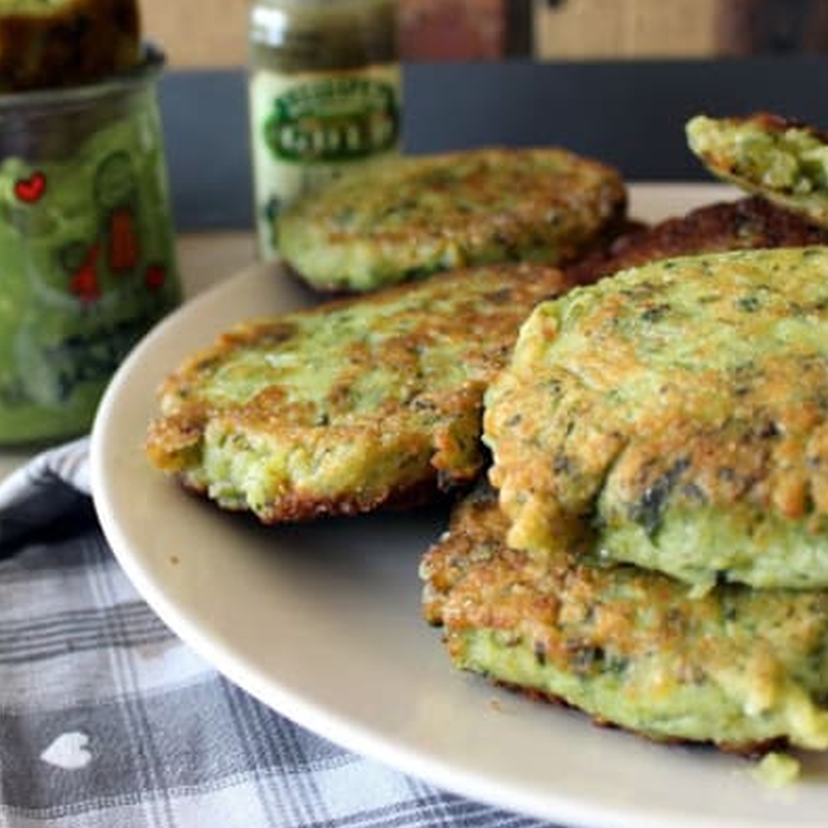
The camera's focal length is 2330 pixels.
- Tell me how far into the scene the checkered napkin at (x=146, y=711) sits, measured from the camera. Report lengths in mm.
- 421 mm
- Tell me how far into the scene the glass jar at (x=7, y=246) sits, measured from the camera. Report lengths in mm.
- 502 mm
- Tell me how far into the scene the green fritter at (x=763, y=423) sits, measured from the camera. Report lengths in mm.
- 372 mm
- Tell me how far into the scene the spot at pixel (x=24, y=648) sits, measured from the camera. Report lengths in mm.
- 438 mm
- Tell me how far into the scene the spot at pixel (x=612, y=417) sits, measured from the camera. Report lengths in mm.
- 380 mm
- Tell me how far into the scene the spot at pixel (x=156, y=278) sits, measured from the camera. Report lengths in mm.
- 532 mm
